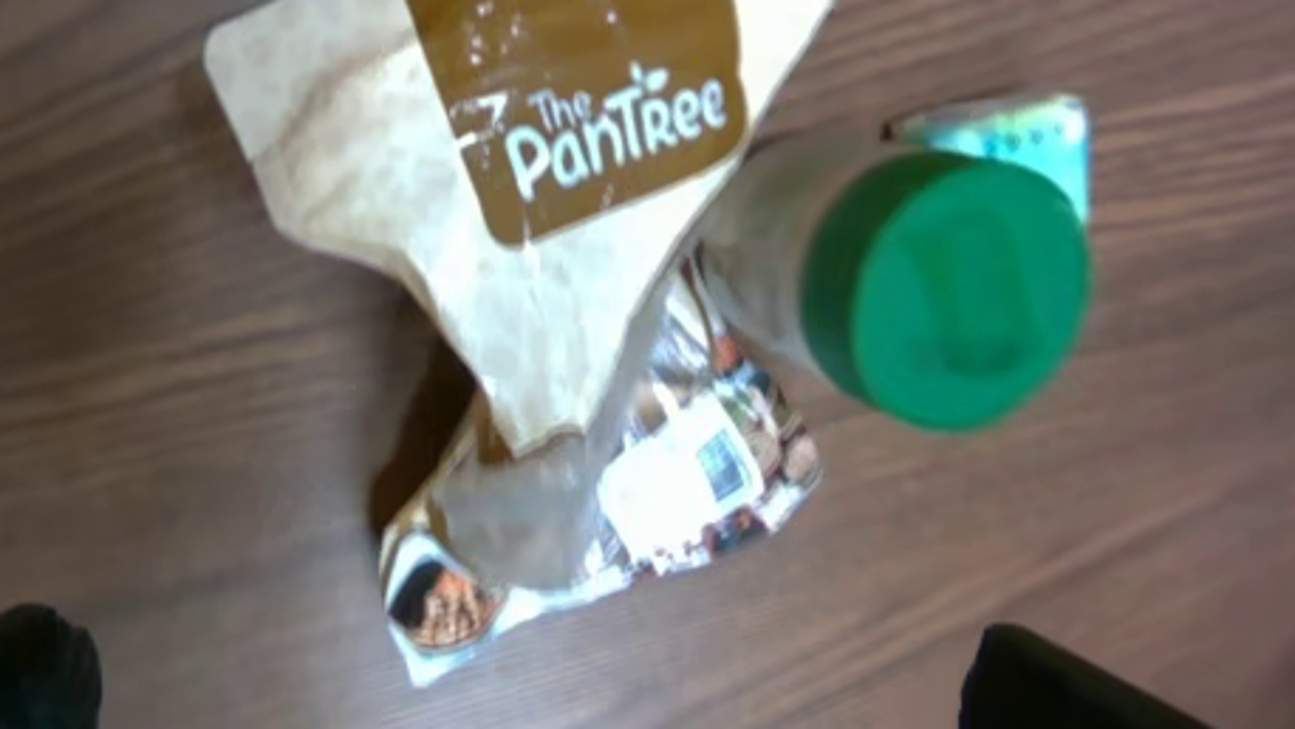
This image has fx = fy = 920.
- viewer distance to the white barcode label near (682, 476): 27.5 centimeters.
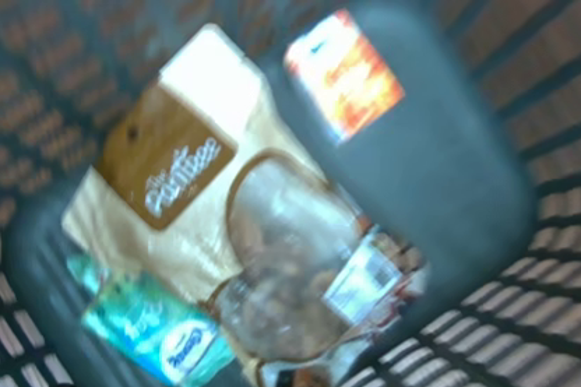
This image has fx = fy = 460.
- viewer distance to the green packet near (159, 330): 27.8 centimeters.
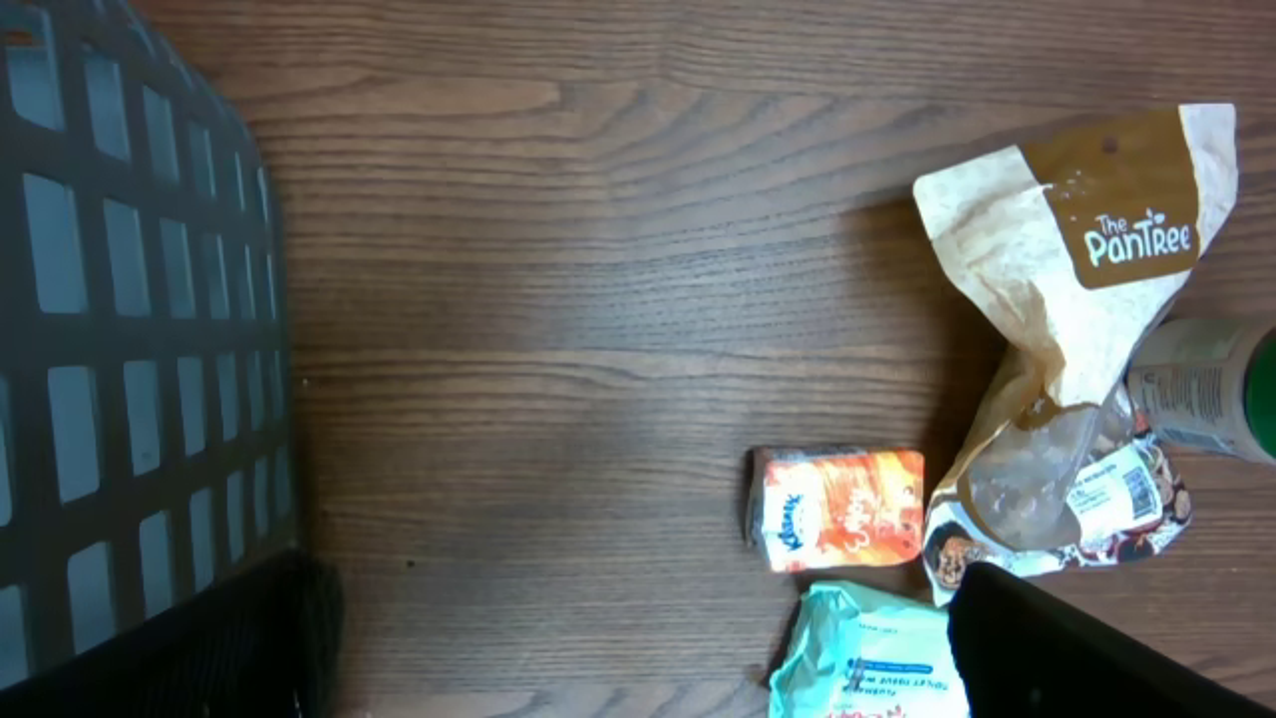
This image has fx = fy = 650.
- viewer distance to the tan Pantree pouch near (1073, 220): 24.7 centimeters.
